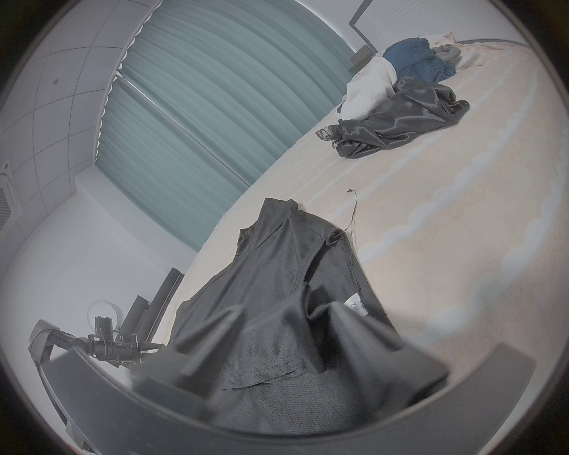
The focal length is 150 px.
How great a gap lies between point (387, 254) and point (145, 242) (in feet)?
9.272

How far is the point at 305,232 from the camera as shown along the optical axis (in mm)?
191

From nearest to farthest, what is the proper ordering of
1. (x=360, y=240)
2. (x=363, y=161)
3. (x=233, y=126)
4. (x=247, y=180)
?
(x=360, y=240) < (x=363, y=161) < (x=233, y=126) < (x=247, y=180)

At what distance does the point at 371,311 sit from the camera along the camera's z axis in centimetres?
8.9

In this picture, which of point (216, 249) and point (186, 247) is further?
point (186, 247)

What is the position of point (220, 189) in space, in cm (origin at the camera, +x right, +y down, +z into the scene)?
(-76.1, -45.1, 170.7)

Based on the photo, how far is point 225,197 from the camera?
1.776 meters

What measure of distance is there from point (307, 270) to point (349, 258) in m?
0.044

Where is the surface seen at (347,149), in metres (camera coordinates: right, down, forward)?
(0.113, -0.140, 0.246)

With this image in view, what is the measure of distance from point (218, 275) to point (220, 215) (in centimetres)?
174.2

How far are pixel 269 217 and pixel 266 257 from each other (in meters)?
0.107

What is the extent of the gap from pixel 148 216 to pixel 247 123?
2163 mm

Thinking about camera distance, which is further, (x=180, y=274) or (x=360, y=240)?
(x=180, y=274)

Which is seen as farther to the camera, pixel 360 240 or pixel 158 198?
pixel 158 198

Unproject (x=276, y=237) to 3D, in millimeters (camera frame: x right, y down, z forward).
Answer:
(-12, 16, 247)

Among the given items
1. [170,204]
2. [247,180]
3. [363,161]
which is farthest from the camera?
[170,204]

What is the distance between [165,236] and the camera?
2122 millimetres

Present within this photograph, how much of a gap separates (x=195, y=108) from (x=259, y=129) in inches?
28.76

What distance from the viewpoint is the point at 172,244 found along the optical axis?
7.082 feet

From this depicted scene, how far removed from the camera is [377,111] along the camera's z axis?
19.4cm

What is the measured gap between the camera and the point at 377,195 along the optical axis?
0.503ft

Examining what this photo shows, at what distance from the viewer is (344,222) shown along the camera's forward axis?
0.557 feet

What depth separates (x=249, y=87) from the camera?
107.5cm
